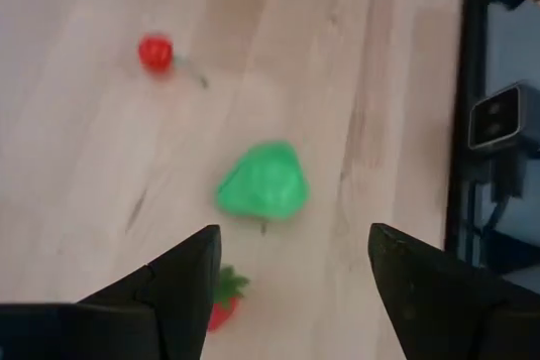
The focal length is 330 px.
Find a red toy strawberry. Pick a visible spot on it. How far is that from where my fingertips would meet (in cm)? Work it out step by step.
Where the fingertips would meet: at (287, 238), depth ≈ 11.0 cm
Red toy strawberry: at (228, 294), depth ≈ 21.5 cm
Forward = object depth - fingertip depth = 21.5 - 11.0 = 10.5 cm
Right of the fingertips ≈ -2.9 cm
Down from the fingertips ≈ 5.6 cm
Distance = sqrt(forward^2 + right^2 + down^2) = sqrt(10.5^2 + (-2.9)^2 + 5.6^2) = 12.2 cm
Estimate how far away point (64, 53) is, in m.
0.24
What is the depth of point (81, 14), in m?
0.25
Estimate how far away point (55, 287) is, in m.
0.20
